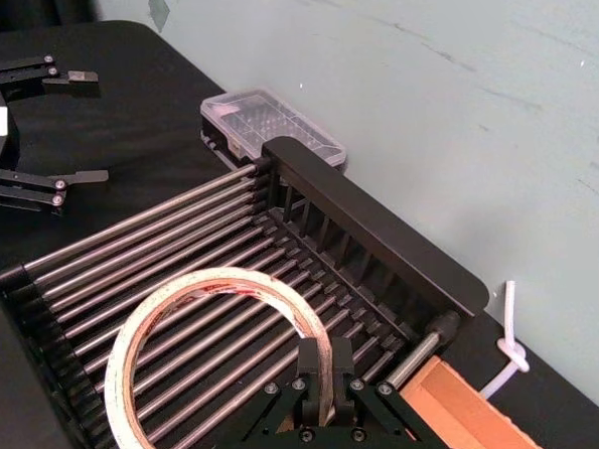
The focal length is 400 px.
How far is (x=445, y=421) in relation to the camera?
0.926ft

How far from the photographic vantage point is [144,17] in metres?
0.693

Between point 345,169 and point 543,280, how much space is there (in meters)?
0.223

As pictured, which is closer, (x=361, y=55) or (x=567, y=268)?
(x=567, y=268)

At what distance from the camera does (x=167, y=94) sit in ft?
1.789

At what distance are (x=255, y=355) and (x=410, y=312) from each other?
11.9cm

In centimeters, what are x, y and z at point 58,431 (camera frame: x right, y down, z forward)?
(-10.6, 9.1, 17.5)

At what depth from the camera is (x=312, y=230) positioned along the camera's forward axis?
36.0 cm

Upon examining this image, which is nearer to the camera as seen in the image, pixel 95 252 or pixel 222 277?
pixel 222 277

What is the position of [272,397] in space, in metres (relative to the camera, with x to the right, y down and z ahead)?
(-0.010, 0.065, 0.149)

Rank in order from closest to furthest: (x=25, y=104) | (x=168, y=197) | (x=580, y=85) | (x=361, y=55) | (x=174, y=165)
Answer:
(x=580, y=85)
(x=361, y=55)
(x=168, y=197)
(x=174, y=165)
(x=25, y=104)

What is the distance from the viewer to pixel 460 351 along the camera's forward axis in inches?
12.80

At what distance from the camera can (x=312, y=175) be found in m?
0.320

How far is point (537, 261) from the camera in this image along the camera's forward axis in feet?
1.011

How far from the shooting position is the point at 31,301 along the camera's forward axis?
10.20 inches

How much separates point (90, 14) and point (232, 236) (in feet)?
2.763

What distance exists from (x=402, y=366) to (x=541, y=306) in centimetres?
17.1

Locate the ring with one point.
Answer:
(128, 355)
